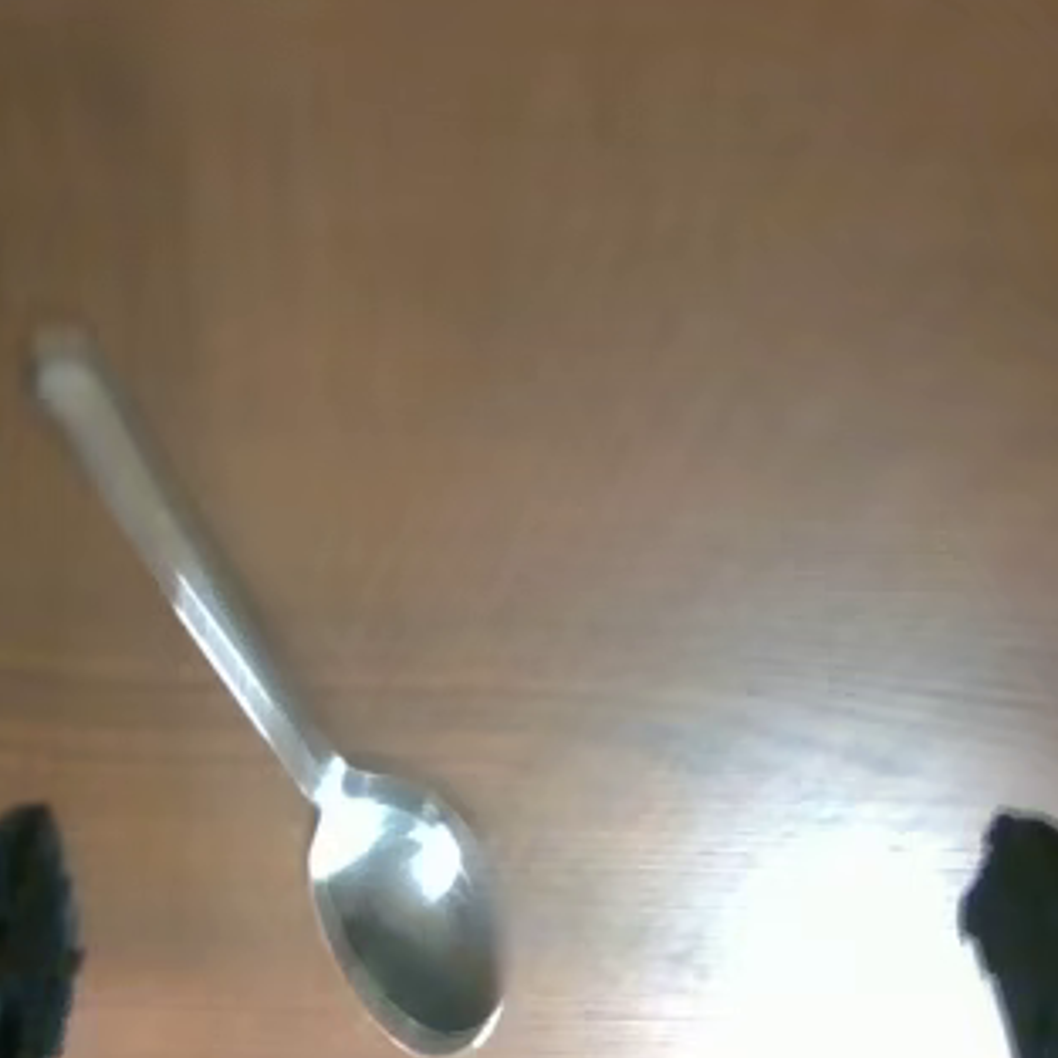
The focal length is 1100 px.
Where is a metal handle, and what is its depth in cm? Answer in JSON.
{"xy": [76, 393], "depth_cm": 25.7}
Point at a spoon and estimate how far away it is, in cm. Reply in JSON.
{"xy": [400, 873], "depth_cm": 28.5}
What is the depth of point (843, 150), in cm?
25.2
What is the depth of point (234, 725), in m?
0.275
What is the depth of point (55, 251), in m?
0.250
